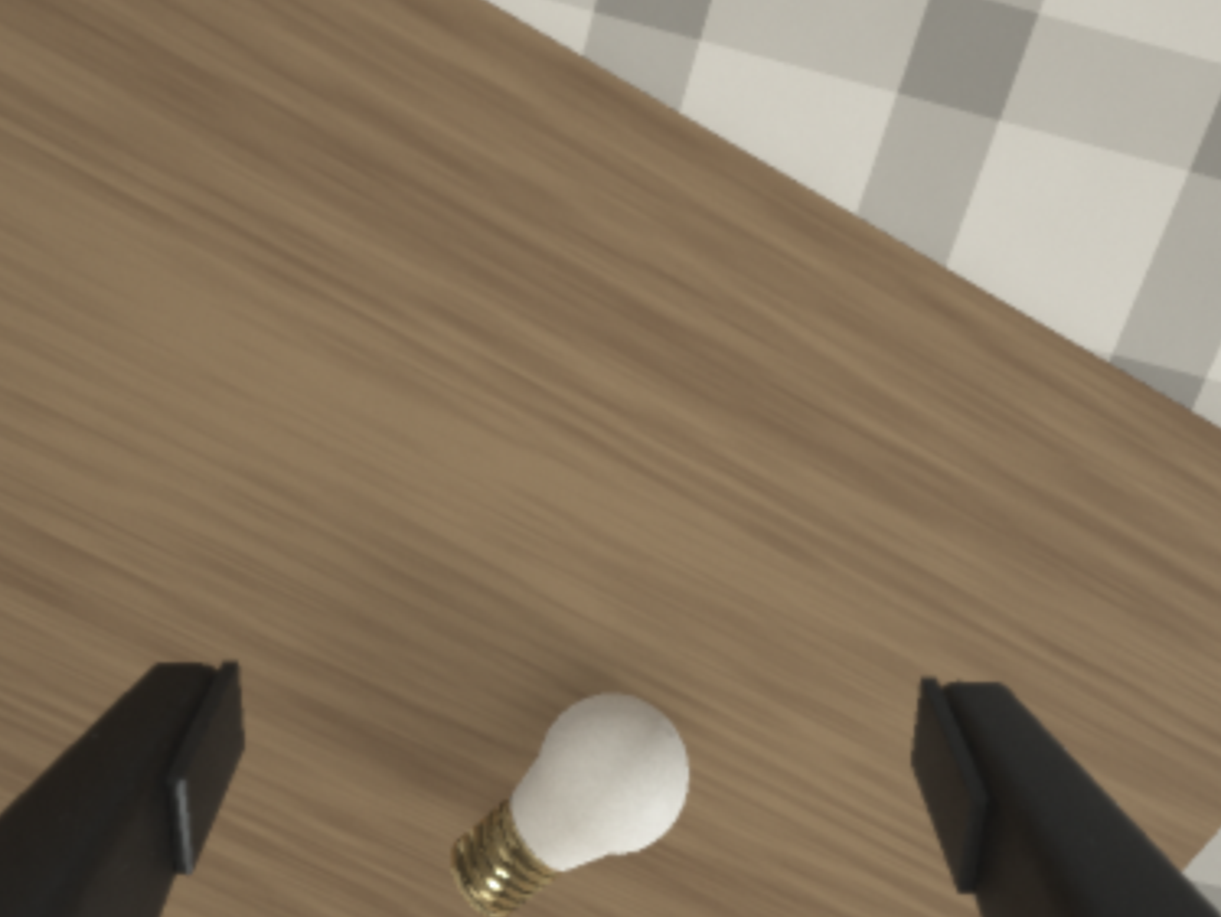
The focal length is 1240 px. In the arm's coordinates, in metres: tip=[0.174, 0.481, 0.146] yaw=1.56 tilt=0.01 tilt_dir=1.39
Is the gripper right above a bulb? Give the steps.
Bulb: at (576, 804)
Where the gripper would land: (580, 383)
Error right in the image ≈ 0.001 m
Error up in the image ≈ -0.056 m
Image right, in the arm's axes = (cos(yaw), sin(yaw)) = (cos(1.56), sin(1.56)) = (0.011, 1.000)
Image up, in the arm's axes = (-sin(yaw), cos(yaw)) = (-1.000, 0.011)
Move = error right × image right + error up × image up = 0.001 × (0.011, 1.000) + (-0.056) × (-1.000, 0.011) = (0.056, 0.000) m
Target = tip + move = (0.174, 0.481) + (0.056, 0.000) = (0.230, 0.481) m
Length of the move = √(0.056² + 0.000²) = 0.056 m
Lined up (within 0.02 m)? 0.056 ≥ 0.02, so no
